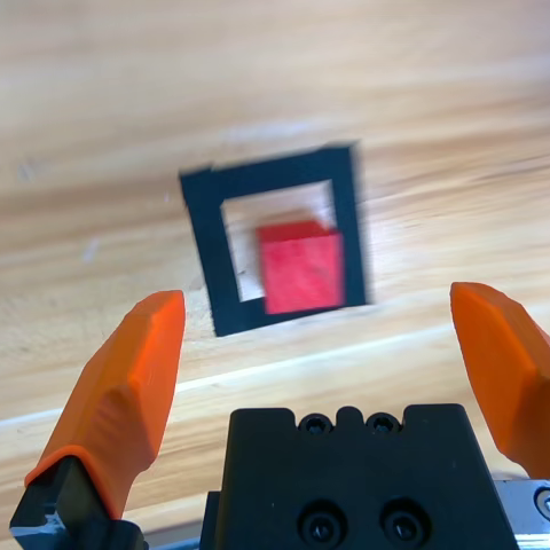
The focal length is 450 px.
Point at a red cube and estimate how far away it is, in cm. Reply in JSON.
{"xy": [300, 252], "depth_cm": 23.3}
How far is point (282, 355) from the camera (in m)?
0.296
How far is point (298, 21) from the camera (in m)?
0.235
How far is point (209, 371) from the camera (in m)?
0.291
